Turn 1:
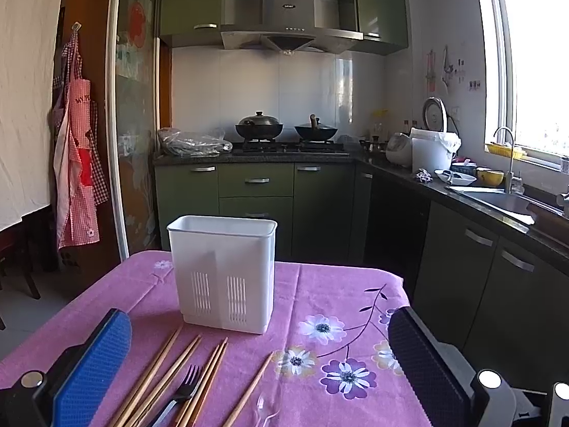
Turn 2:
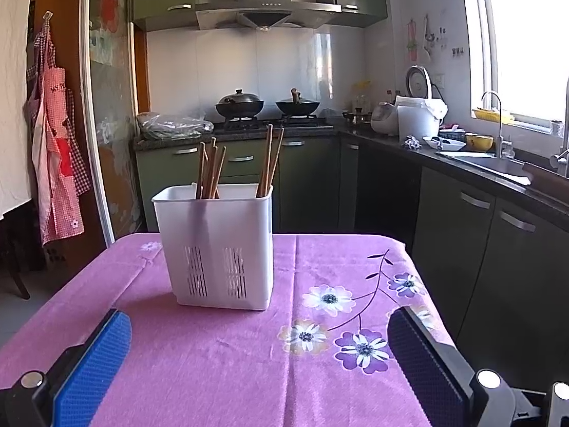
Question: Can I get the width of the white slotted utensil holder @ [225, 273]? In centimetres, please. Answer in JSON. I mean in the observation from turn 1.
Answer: {"estimate_cm": 14.2}

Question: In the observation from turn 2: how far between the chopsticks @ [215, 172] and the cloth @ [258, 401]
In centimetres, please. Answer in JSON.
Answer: {"estimate_cm": 24.4}

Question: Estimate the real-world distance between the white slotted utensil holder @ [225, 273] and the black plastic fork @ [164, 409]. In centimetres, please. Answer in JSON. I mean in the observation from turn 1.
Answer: {"estimate_cm": 19.4}

